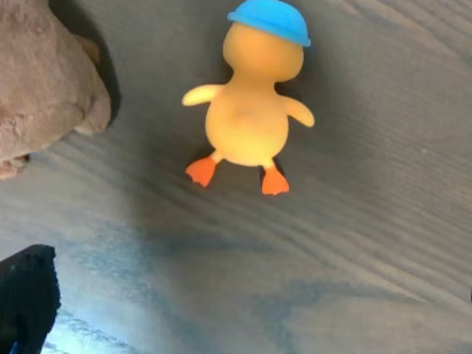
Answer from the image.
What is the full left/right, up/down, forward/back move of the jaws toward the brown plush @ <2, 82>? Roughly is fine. It's 11 centimetres left, 0 centimetres up and 10 centimetres forward.
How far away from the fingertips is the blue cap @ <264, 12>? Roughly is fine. Around 19 centimetres, I'd say.
